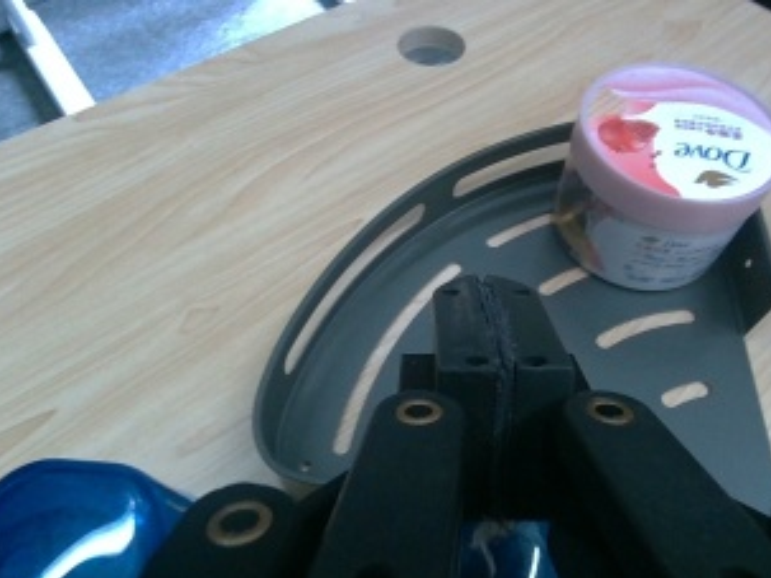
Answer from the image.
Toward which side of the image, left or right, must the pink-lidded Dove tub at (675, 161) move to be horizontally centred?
left
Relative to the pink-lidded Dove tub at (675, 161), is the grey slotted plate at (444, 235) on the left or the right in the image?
left
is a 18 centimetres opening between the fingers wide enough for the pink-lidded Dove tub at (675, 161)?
yes
